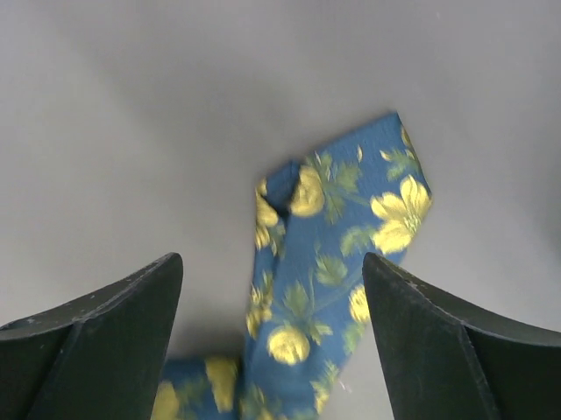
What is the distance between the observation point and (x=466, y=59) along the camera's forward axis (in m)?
0.164

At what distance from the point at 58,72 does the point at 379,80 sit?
0.172m

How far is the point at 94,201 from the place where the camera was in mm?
204

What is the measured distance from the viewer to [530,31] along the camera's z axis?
0.158 meters

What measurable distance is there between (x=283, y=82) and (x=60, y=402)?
157 millimetres

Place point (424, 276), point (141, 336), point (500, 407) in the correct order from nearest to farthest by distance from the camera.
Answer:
point (500, 407), point (141, 336), point (424, 276)

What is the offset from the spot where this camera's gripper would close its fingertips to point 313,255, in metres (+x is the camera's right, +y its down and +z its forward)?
(0.021, 0.003, 0.036)

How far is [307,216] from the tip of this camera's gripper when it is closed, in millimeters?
40

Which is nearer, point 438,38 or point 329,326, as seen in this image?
point 438,38

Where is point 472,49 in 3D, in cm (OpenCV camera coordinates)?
(9.2, -7.8, 16.3)

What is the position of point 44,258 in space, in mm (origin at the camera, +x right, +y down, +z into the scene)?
(-151, 29, 218)

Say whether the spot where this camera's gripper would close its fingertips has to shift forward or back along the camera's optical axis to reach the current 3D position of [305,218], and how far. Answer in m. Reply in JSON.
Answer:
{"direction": "forward", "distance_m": 0.031}

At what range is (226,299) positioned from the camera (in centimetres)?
21.2

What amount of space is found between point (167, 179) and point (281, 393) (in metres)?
0.141

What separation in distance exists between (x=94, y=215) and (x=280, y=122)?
0.126 metres

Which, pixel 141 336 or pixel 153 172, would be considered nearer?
pixel 141 336

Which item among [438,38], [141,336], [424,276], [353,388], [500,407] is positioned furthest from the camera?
[353,388]

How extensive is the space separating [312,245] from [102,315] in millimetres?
119

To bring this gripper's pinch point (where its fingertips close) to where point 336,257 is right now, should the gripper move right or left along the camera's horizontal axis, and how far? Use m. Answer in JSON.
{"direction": "right", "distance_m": 0.034}

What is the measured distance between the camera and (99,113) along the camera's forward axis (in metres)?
0.189

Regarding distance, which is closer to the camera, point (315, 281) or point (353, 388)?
point (315, 281)

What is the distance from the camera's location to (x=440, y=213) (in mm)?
185

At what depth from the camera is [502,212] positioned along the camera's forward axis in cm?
18.1

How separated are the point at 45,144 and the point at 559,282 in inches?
11.89

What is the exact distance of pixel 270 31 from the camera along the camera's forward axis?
16.9cm

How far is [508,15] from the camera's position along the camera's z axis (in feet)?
0.517

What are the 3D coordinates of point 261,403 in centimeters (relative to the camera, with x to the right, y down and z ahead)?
(-1.1, 10.9, 19.4)
